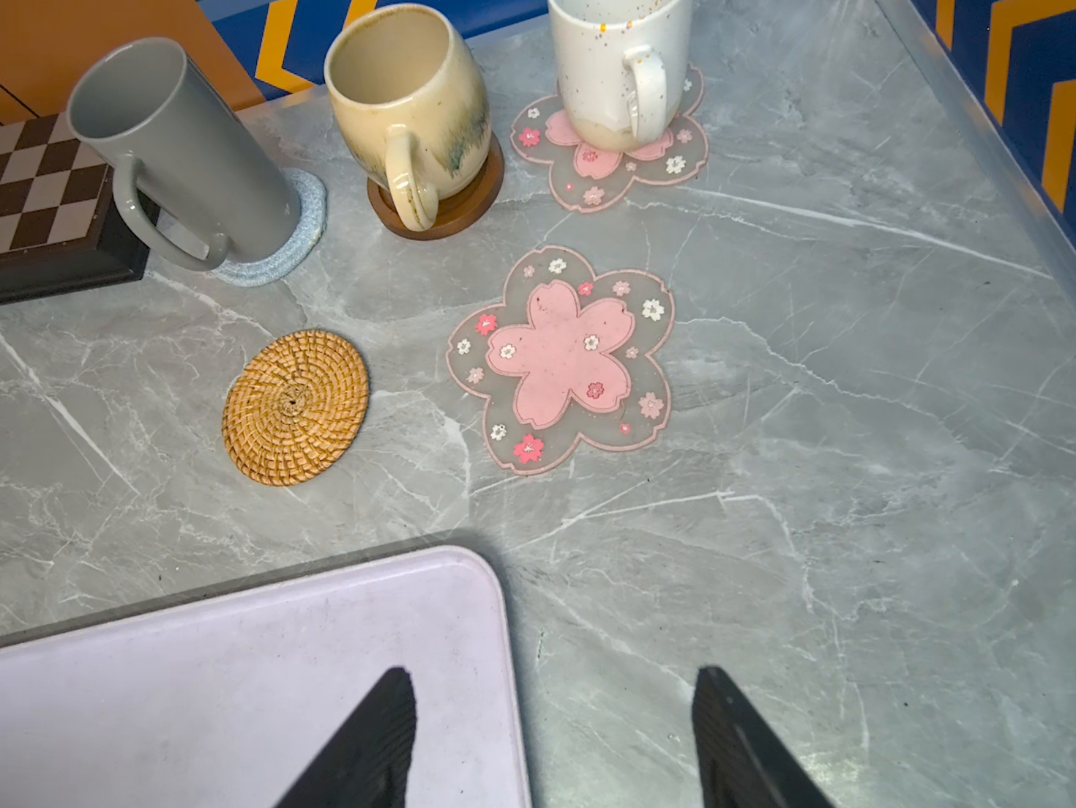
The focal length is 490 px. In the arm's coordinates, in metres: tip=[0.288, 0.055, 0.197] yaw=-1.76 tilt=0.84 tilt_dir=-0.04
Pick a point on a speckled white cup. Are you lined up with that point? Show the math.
Speckled white cup: pixel (615, 54)
Spot straight below the gripper: (615, 645)
Gap right in the image: about 0.018 m
Gap up in the image: about 0.305 m
Image right, in the arm's axes = (cos(yaw), sin(yaw)) = (cos(-1.76), sin(-1.76)) = (-0.188, -0.982)
Image up, in the arm's axes = (-sin(yaw), cos(yaw)) = (0.982, -0.188)
Move = gap right * image right + gap up * image up = 0.018 * (-0.188, -0.982) + 0.305 * (0.982, -0.188) = (0.296, -0.075) m
Goal = tip + move = (0.288, 0.055) + (0.296, -0.075) = (0.584, -0.020) m
Distance to move = sqrt(0.296^2 + (-0.075)^2) = 0.305 m
Lined up (within 0.02 m)? 0.305 >= 0.02, so no
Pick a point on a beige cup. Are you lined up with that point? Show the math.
Beige cup: pixel (409, 99)
Spot straight below the gripper: (615, 645)
Gap right in the image: about -0.104 m
Gap up in the image: about 0.278 m
Image right, in the arm's axes = (cos(yaw), sin(yaw)) = (cos(-1.76), sin(-1.76)) = (-0.188, -0.982)
Image up, in the arm's axes = (-sin(yaw), cos(yaw)) = (0.982, -0.188)
Move = gap right * image right + gap up * image up = -0.104 * (-0.188, -0.982) + 0.278 * (0.982, -0.188) = (0.293, 0.050) m
Goal = tip + move = (0.288, 0.055) + (0.293, 0.050) = (0.581, 0.105) m
Distance to move = sqrt(0.293^2 + 0.050^2) = 0.297 m
Lined up (within 0.02 m)? 0.297 >= 0.02, so no
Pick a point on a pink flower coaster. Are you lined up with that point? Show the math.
Pink flower coaster: pixel (679, 164)
Spot straight below the gripper: (615, 645)
Gap right in the image: about 0.059 m
Gap up in the image: about 0.302 m
Image right, in the arm's axes = (cos(yaw), sin(yaw)) = (cos(-1.76), sin(-1.76)) = (-0.188, -0.982)
Image up, in the arm's axes = (-sin(yaw), cos(yaw)) = (0.982, -0.188)
Move = gap right * image right + gap up * image up = 0.059 * (-0.188, -0.982) + 0.302 * (0.982, -0.188) = (0.285, -0.115) m
Goal = tip + move = (0.288, 0.055) + (0.285, -0.115) = (0.573, -0.060) m
Distance to move = sqrt(0.285^2 + (-0.115)^2) = 0.307 m
Lined up (within 0.02 m)? 0.307 >= 0.02, so no
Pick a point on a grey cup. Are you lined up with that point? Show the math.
Grey cup: pixel (185, 143)
Spot straight below the gripper: (615, 645)
Gap right in the image: about -0.247 m
Gap up in the image: about 0.266 m
Image right, in the arm's axes = (cos(yaw), sin(yaw)) = (cos(-1.76), sin(-1.76)) = (-0.188, -0.982)
Image up, in the arm's axes = (-sin(yaw), cos(yaw)) = (0.982, -0.188)
Move = gap right * image right + gap up * image up = -0.247 * (-0.188, -0.982) + 0.266 * (0.982, -0.188) = (0.308, 0.193) m
Goal = tip + move = (0.288, 0.055) + (0.308, 0.193) = (0.596, 0.248) m
Distance to move = sqrt(0.308^2 + 0.193^2) = 0.363 m
Lined up (within 0.02 m)? 0.363 >= 0.02, so no
